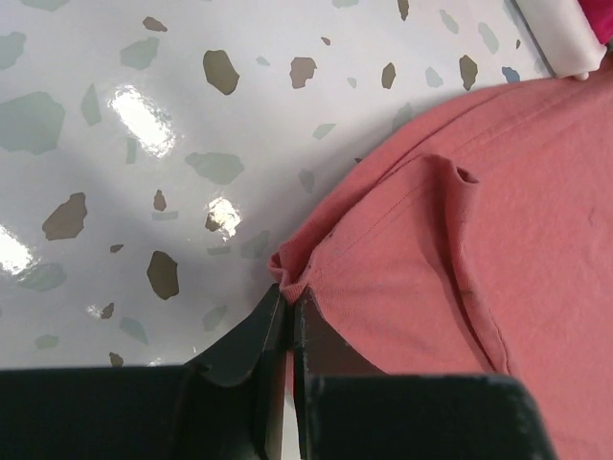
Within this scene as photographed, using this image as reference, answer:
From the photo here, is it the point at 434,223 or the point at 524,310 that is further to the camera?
the point at 524,310

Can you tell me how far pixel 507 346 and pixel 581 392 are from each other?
10.6 cm

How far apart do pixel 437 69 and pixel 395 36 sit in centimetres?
3.2

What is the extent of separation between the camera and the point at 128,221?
0.15 meters

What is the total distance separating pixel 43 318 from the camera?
0.469ft

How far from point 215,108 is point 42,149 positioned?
0.222ft

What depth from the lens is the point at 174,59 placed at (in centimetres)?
15.4

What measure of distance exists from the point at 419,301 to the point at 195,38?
16.7 cm

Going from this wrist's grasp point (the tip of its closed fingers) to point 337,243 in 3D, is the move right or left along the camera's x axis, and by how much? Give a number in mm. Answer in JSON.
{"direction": "right", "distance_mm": 20}

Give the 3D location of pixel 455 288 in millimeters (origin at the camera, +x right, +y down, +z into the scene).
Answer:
(82, 32, 215)

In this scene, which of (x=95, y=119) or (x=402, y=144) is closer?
(x=95, y=119)

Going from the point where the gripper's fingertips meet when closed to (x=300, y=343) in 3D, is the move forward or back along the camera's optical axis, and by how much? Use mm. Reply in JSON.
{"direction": "back", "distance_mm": 59}

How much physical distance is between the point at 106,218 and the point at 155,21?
0.08 m

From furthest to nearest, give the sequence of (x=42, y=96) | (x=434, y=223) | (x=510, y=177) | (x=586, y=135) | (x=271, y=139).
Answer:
(x=586, y=135), (x=510, y=177), (x=434, y=223), (x=271, y=139), (x=42, y=96)

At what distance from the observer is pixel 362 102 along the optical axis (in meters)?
0.19

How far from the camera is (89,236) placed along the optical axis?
147 millimetres

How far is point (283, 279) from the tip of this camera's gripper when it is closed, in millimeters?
15

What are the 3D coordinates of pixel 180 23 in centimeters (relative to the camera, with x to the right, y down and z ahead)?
(-5.5, -8.7, 15.4)

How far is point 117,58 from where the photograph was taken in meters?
0.15

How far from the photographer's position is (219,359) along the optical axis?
3.07 inches

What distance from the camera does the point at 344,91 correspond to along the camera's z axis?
18.8 cm

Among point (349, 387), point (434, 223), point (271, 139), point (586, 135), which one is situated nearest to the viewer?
point (349, 387)

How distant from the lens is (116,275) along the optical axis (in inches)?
5.99

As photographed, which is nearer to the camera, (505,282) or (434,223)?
(434,223)

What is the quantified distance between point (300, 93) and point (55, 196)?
11.3 centimetres

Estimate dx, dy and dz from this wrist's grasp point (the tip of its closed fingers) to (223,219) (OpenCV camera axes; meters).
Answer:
(-0.032, -0.030, 0.021)

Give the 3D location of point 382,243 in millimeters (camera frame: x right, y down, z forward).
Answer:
(36, 5, 191)
